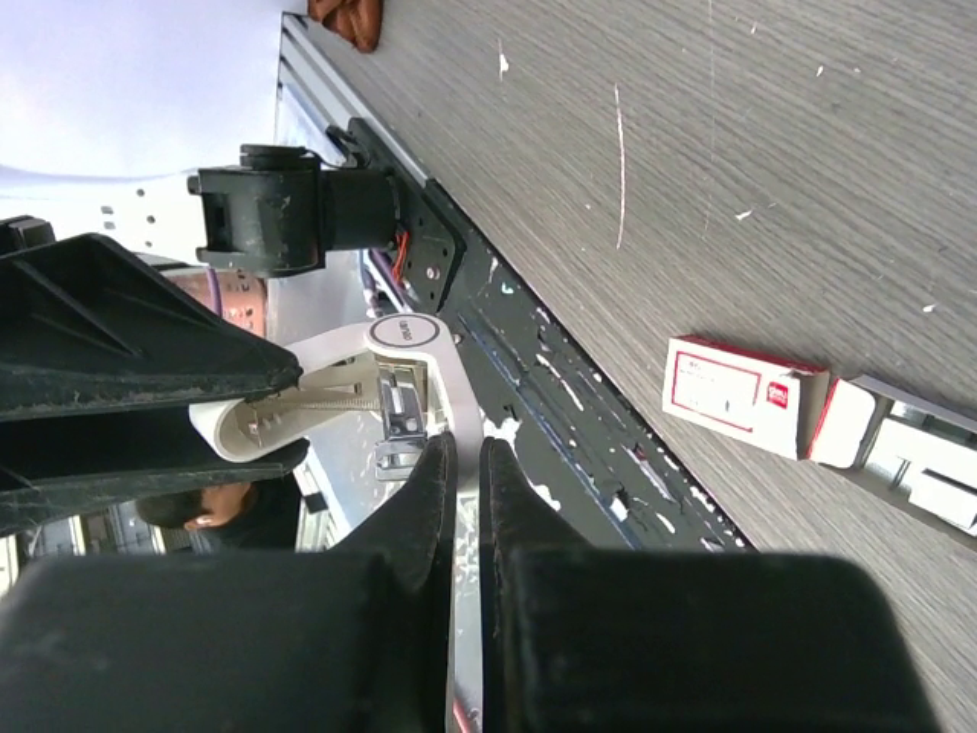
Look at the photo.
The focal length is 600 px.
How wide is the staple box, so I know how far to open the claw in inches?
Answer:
1.5 inches
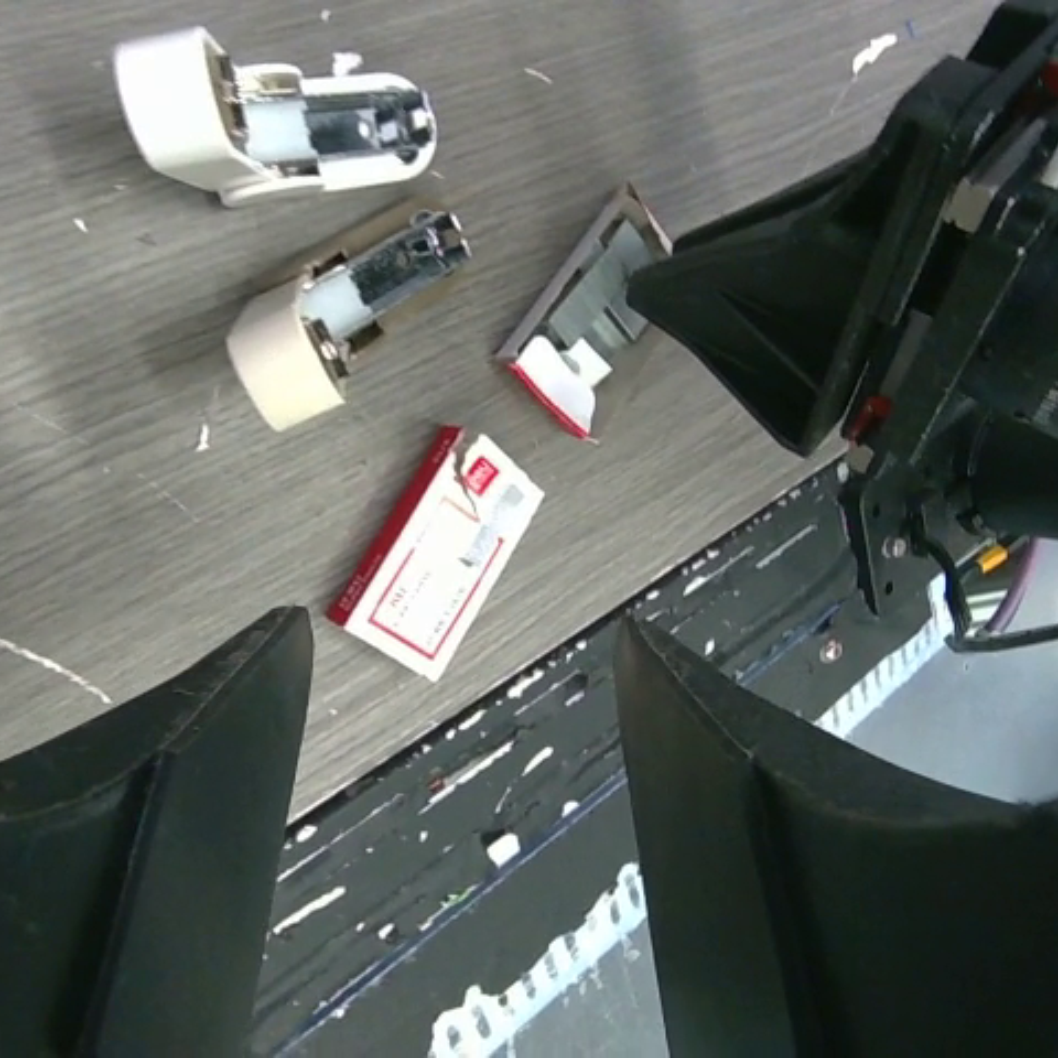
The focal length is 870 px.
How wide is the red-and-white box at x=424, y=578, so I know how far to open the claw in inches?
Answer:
1.5 inches
